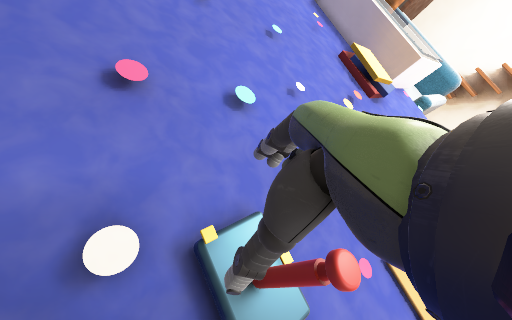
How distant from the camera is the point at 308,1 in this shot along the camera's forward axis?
102.9 cm

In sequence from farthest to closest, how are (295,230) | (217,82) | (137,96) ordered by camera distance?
(217,82)
(137,96)
(295,230)

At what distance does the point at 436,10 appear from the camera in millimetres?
3357

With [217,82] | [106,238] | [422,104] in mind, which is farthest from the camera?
[422,104]

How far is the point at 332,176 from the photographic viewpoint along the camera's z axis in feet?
0.245

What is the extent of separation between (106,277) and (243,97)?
32.4 centimetres

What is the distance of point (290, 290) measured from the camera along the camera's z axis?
25.8 centimetres

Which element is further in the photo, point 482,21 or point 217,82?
point 482,21

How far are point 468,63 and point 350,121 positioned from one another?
185.44 inches

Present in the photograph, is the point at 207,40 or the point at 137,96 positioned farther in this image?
the point at 207,40

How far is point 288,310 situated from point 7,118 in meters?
0.369

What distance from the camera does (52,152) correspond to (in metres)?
0.227

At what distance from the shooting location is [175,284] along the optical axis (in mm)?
226

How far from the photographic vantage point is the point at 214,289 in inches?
8.76

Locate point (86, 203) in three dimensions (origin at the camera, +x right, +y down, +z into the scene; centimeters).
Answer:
(-17.7, 4.5, 22.1)

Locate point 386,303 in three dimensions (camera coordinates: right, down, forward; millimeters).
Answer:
(223, 246, 363)

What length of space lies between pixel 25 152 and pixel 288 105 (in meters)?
0.440

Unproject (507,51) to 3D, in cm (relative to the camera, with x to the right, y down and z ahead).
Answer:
(347.5, -149.9, 292.8)

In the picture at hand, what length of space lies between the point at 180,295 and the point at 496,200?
0.262m

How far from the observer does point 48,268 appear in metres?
0.186

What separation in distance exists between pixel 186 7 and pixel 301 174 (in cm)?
55.8

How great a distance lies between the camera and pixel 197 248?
0.767 feet

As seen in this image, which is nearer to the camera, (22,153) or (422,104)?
(22,153)
